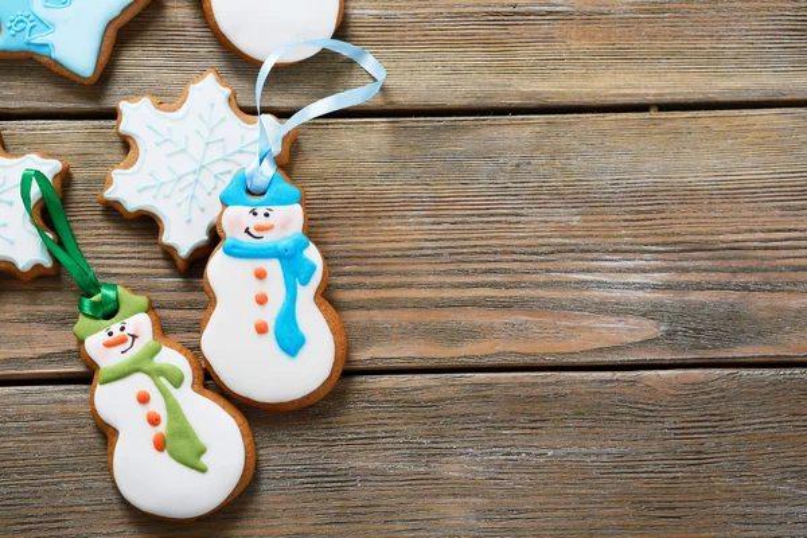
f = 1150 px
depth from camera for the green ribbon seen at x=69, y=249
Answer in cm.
44.3
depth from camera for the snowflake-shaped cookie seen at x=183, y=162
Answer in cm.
44.8
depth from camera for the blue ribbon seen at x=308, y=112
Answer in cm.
44.6
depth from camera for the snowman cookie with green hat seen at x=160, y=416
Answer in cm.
43.0
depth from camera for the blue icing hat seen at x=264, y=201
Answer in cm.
43.7
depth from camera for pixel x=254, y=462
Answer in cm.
44.0
